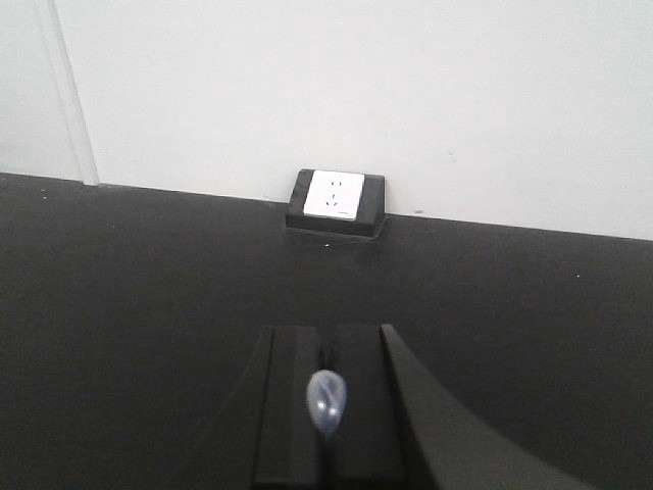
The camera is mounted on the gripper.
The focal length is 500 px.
From where the picture was taken, the surface at <101, 110> is about 35.9 inches away.
Of the surface at <453, 107> and the surface at <170, 360>, the more remote from the camera is the surface at <453, 107>.
Depth-wise, of the surface at <100, 198> and the surface at <518, 427>, the nearer is the surface at <518, 427>.
The camera is separated from the surface at <273, 228> by 31.7 inches.
The estimated depth of the surface at <166, 384> from the camera is 19.8 inches.
